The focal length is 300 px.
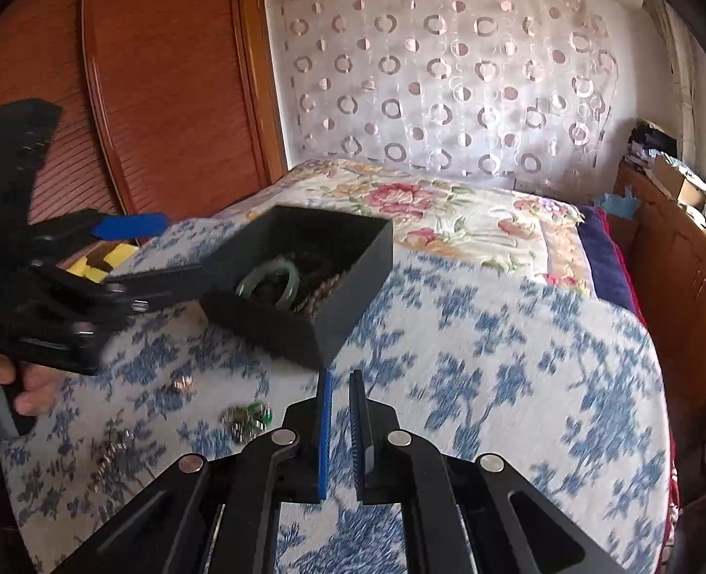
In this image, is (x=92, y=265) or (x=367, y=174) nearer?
(x=92, y=265)

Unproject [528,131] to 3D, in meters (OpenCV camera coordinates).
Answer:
(1.119, -1.004, 1.461)

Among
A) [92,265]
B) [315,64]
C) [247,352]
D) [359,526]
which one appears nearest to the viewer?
[359,526]

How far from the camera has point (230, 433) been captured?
0.543ft

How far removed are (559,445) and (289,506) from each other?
17.0cm

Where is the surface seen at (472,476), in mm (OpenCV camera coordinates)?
(34, 51, 65)

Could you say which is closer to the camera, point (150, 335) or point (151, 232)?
point (151, 232)

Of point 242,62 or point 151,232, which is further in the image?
point 242,62

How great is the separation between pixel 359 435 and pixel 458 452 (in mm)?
103

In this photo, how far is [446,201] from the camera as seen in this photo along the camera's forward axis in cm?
108.3

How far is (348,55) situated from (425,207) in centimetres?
142.9

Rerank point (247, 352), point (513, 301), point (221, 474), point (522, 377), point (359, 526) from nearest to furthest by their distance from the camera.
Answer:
point (221, 474) < point (359, 526) < point (522, 377) < point (247, 352) < point (513, 301)

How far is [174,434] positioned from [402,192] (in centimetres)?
116.6

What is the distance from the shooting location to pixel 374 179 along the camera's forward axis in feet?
4.213

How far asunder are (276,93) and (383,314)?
235.5 centimetres

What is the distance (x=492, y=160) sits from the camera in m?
1.703

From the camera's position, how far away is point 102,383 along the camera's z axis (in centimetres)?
19.3

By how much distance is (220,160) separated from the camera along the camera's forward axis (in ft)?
3.529

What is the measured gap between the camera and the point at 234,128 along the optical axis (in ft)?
3.574

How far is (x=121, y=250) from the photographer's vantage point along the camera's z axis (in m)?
0.561

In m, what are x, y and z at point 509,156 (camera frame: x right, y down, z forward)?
(1.034, -0.871, 1.631)

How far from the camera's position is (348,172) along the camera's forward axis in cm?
132.4

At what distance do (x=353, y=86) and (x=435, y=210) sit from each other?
1.350 metres
